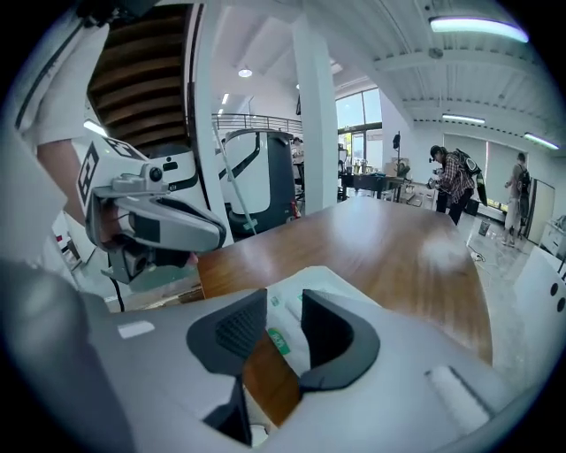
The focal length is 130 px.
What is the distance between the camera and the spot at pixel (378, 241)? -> It's 0.33 meters away.
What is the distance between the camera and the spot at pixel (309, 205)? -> It's 1.30 meters away.
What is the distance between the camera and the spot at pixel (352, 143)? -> It's 5.48 meters away.
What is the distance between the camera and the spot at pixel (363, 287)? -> It's 0.20 meters away.
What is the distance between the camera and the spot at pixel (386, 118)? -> It's 3.64 meters away.
